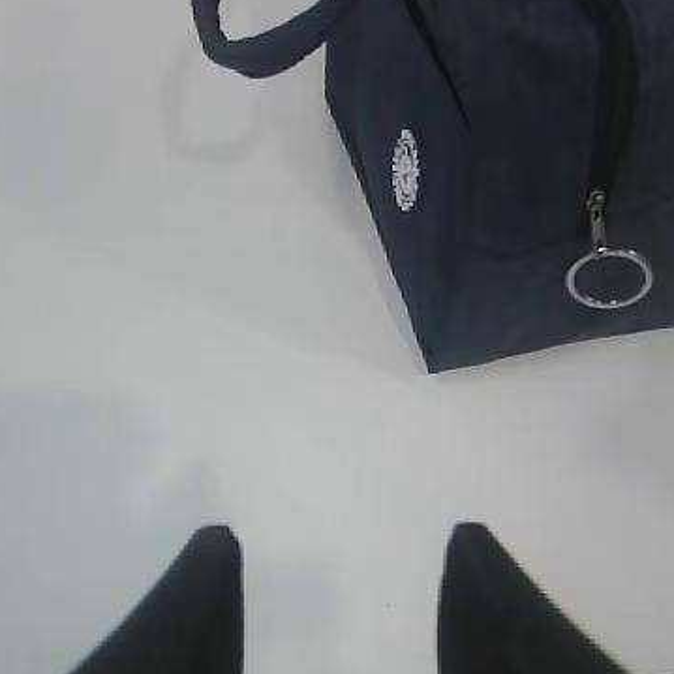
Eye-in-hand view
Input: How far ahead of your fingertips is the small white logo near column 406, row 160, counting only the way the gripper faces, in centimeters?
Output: 31.2 centimeters
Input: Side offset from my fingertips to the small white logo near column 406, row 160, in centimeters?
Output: right: 3.3 centimeters
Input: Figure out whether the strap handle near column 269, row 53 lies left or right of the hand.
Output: left
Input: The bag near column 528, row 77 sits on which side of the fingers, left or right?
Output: right
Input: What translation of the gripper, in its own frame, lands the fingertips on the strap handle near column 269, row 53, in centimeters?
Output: left: 2.5 centimeters; up: 5.3 centimeters; forward: 28.6 centimeters
